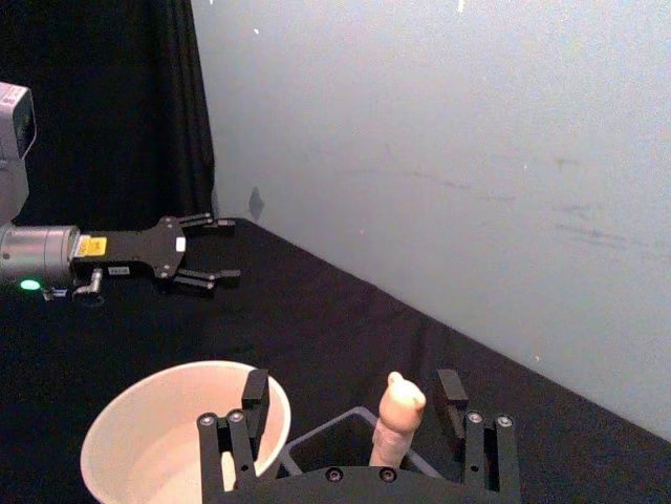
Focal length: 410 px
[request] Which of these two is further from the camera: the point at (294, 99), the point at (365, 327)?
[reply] the point at (294, 99)
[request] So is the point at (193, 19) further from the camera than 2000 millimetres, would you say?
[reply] nope
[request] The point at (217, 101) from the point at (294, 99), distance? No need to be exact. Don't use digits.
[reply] three hundred fifteen millimetres
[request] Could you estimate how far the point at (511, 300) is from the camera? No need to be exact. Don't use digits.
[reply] four hundred fifty-one millimetres
